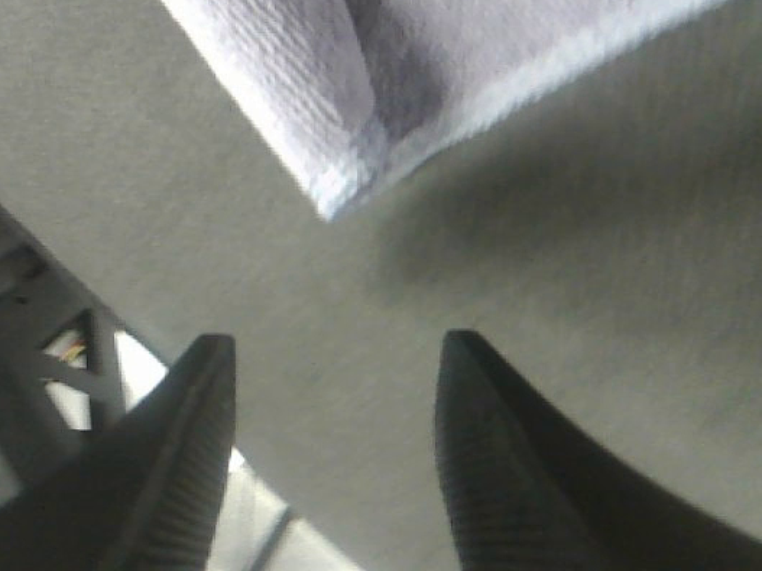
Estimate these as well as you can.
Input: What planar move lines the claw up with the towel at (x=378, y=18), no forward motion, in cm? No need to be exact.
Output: 1 cm to the right; 6 cm up
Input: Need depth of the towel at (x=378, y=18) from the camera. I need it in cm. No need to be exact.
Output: 13 cm
